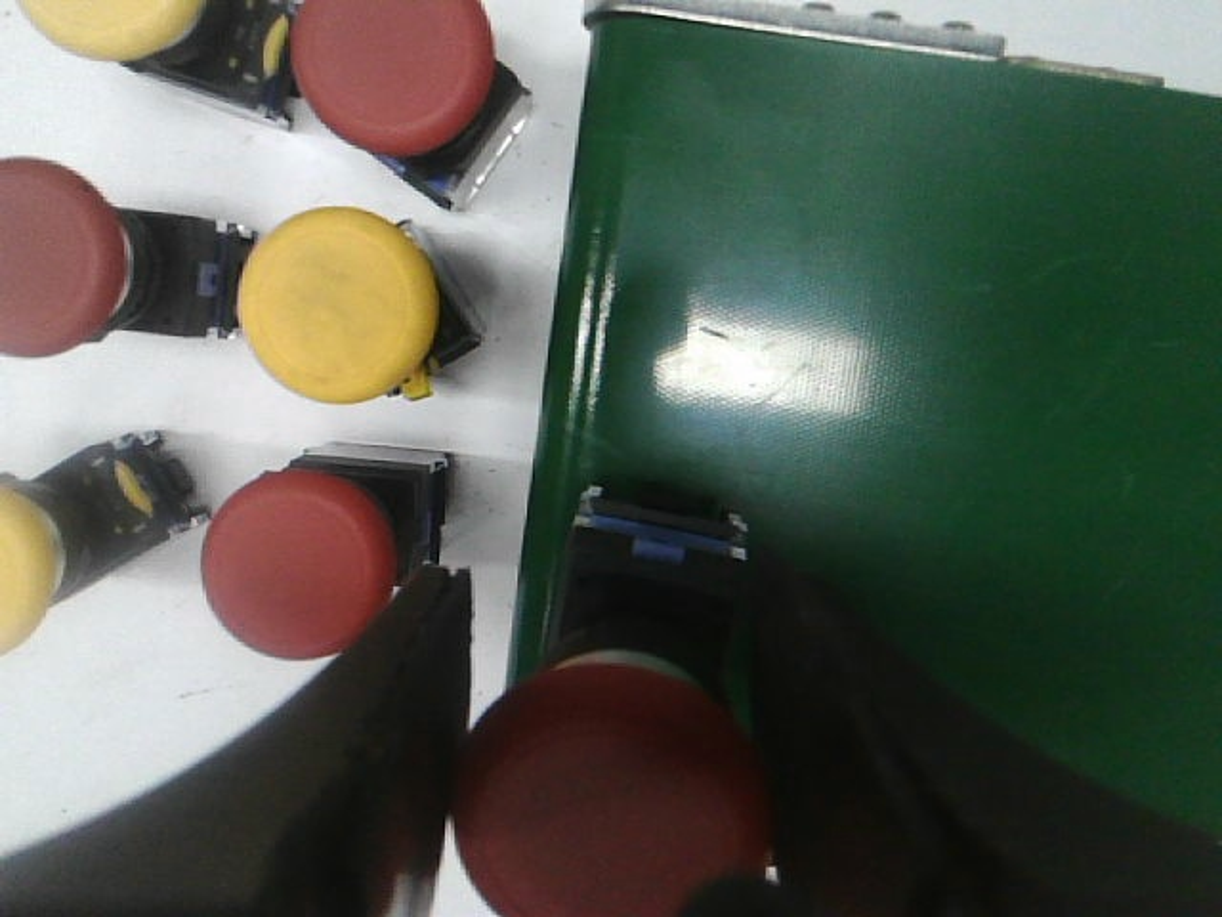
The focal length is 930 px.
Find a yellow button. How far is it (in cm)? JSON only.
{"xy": [337, 291], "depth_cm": 18.1}
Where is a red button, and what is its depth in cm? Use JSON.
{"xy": [298, 549], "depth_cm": 18.6}
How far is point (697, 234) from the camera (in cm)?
18.5
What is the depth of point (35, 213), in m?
0.18
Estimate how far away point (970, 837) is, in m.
0.07
